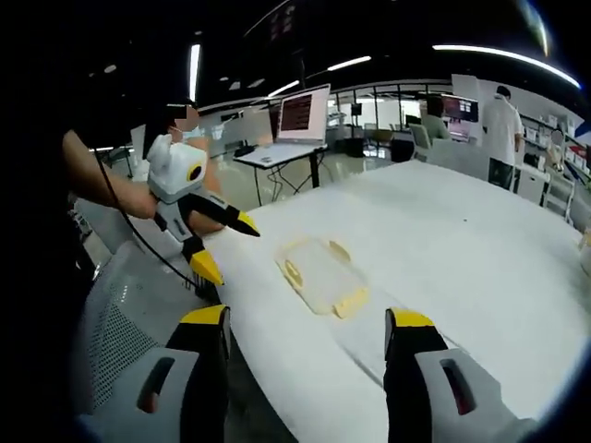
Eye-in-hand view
measured depth of point column 186, row 179: 21.5 cm
dist point column 379, row 100 to point column 376, row 177: 509.1 cm
proximity winner point column 379, row 100 vs point column 440, row 240: Point column 440, row 240
